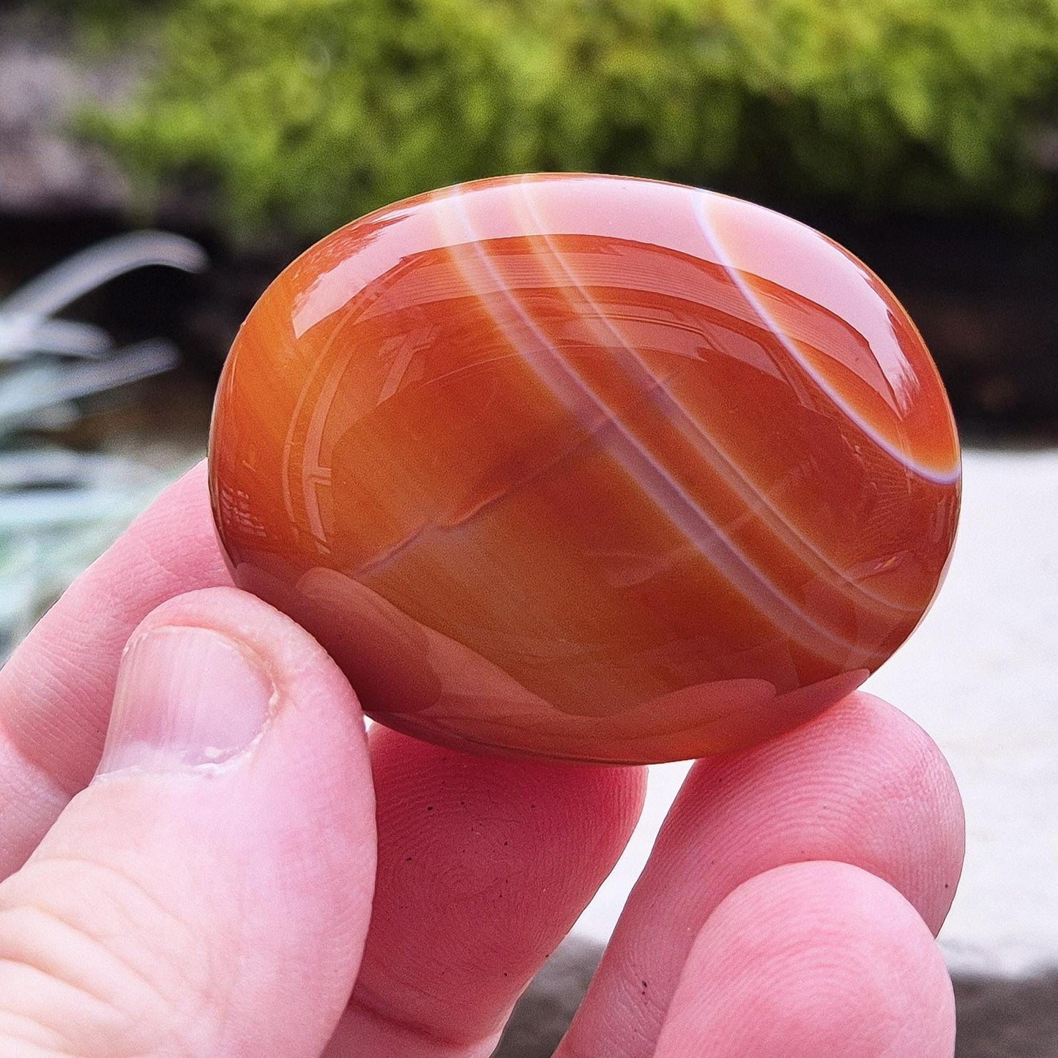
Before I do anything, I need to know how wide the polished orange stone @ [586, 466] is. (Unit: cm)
4.6
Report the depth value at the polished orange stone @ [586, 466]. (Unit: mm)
148
